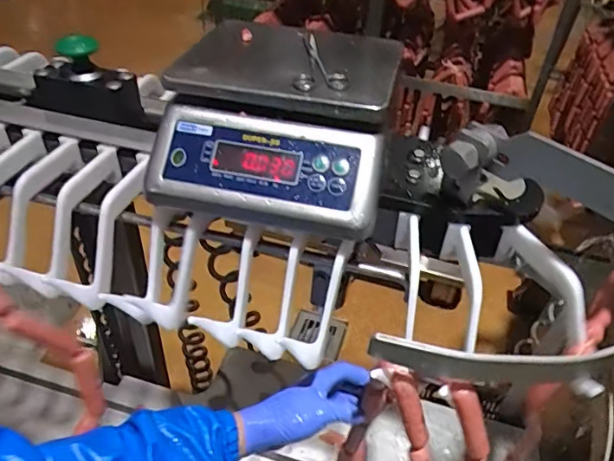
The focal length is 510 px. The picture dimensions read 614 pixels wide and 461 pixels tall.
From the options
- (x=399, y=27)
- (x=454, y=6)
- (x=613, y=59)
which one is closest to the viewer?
(x=454, y=6)

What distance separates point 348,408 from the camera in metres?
0.545

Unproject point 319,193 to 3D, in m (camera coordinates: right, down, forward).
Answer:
(0.011, -0.034, 0.480)

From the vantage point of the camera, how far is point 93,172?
59.3 centimetres

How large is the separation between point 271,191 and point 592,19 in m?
2.037

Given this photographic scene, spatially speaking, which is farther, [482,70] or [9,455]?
[482,70]

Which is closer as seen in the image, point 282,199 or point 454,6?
point 282,199

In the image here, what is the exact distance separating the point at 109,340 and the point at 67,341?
0.418 m

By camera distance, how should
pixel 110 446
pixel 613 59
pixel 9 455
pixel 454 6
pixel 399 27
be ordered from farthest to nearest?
1. pixel 399 27
2. pixel 613 59
3. pixel 454 6
4. pixel 110 446
5. pixel 9 455

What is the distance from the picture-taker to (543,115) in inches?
81.37

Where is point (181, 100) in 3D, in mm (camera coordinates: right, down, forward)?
(-125, -129, 509)

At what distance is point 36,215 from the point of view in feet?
2.001

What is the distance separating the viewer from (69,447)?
0.415m

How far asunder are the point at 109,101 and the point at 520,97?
1.181 m

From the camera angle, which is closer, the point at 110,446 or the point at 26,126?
the point at 110,446

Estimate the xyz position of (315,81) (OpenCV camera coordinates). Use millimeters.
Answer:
(8, -145, 497)

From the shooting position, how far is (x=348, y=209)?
0.479m

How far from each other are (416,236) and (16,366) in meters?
0.849

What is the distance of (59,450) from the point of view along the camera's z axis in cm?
41.2

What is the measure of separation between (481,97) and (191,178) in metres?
1.276

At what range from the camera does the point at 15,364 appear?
985 mm

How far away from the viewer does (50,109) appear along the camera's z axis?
0.636m

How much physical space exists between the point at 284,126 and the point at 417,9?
5.804ft
